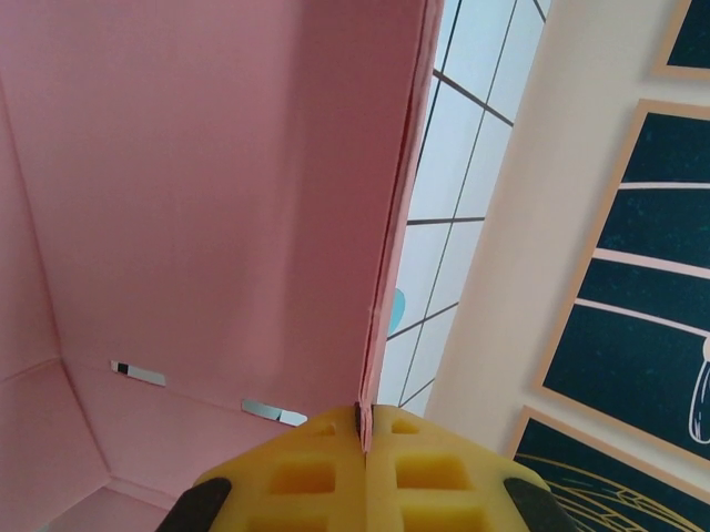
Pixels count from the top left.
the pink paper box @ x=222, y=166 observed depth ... 13 centimeters
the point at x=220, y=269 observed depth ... 14 centimeters
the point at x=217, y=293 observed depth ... 14 centimeters
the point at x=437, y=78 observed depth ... 28 centimeters
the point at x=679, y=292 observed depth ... 43 centimeters
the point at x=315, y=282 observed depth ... 13 centimeters
